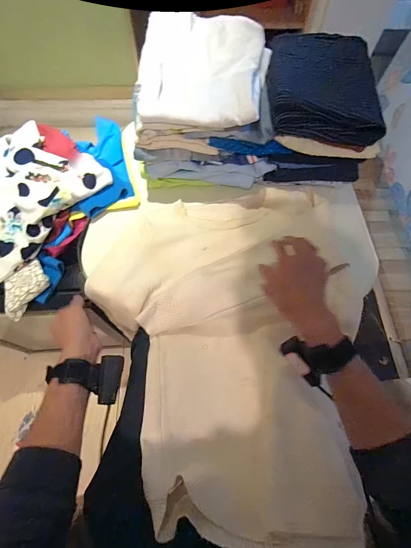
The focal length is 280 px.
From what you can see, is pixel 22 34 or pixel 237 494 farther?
pixel 22 34

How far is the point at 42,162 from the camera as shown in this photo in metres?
0.67

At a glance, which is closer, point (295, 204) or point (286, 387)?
point (286, 387)

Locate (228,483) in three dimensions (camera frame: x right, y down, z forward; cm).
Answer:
(3.4, 31.5, 42.2)

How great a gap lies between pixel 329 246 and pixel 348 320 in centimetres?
14.4

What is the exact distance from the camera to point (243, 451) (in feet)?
1.50

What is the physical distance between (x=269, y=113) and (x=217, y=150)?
108mm

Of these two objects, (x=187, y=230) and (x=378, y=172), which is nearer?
(x=187, y=230)

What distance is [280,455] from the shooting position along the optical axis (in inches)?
17.76

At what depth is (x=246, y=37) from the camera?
52.4 centimetres

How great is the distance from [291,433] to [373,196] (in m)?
1.32

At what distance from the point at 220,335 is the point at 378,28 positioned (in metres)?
1.32

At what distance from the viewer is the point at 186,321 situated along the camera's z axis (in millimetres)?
516

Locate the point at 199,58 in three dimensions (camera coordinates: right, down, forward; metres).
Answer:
(-0.010, -0.388, 0.507)

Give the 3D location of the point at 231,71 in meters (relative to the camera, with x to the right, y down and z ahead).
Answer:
(0.045, -0.359, 0.498)

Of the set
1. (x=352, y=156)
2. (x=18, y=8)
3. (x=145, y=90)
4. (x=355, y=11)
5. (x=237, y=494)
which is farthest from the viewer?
(x=18, y=8)

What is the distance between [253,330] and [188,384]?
0.17 meters

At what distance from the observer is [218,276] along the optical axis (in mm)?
527

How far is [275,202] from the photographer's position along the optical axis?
57.6 cm

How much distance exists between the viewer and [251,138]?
1.716 feet

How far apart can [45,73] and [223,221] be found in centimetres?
164.1

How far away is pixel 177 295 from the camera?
0.51 metres

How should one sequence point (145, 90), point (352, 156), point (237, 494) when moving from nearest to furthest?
point (237, 494) < point (145, 90) < point (352, 156)
